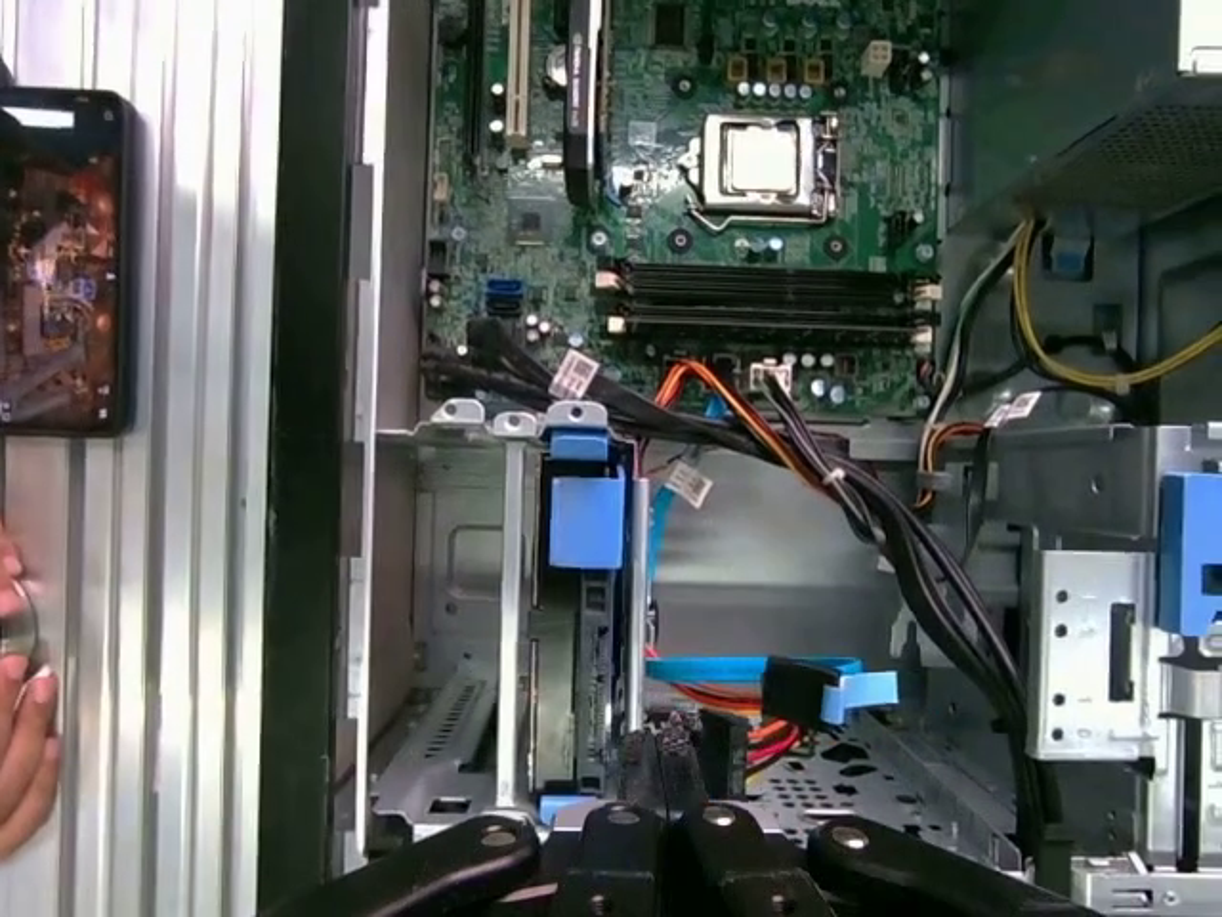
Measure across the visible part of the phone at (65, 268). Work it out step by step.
True size ≈ 16.6 cm
Opposite edges: (65, 88), (65, 436)
Size in the image = 436 - 88 = 348 px
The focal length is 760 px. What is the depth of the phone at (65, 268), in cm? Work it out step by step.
Distance = focal length · true size / size in the image = 760 · 16.6 / 348 = 36.3 cm
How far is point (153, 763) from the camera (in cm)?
37.4
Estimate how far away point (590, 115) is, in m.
0.289
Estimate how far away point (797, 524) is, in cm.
37.7
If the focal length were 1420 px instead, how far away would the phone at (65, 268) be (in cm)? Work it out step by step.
Distance = focal length · true size / size in the image = 1420 · 16.6 / 348 = 67.7 cm
